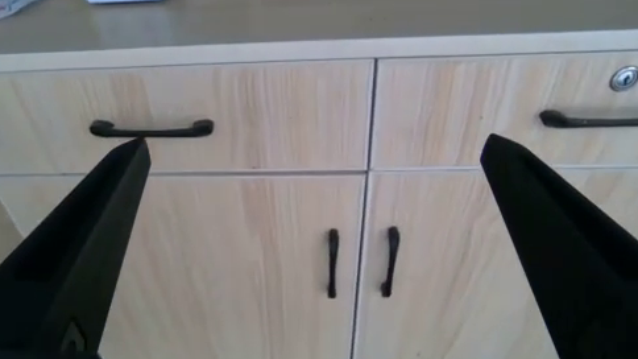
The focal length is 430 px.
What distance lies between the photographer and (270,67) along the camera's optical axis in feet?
1.058

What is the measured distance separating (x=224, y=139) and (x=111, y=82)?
0.101m

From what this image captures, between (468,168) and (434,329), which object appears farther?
(434,329)

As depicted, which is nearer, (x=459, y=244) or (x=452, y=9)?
(x=452, y=9)

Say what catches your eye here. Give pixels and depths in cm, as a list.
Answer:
- drawers [152,122]: 35.4 cm

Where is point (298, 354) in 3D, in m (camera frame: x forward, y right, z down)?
(0.626, -0.030, 0.251)

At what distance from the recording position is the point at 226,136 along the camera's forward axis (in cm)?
36.6

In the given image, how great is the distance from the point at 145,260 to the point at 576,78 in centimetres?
45.3

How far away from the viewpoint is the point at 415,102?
0.354m

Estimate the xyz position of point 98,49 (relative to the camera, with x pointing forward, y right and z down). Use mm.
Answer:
(306, -163, -96)

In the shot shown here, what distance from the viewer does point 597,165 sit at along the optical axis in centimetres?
42.8

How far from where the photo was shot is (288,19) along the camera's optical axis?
332 millimetres

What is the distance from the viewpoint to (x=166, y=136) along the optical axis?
351 millimetres

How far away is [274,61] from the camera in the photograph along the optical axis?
1.047ft

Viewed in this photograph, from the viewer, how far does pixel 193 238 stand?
45.5 cm

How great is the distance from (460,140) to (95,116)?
1.032 ft

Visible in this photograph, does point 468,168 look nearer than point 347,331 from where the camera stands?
Yes

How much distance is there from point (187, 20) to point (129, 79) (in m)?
0.067
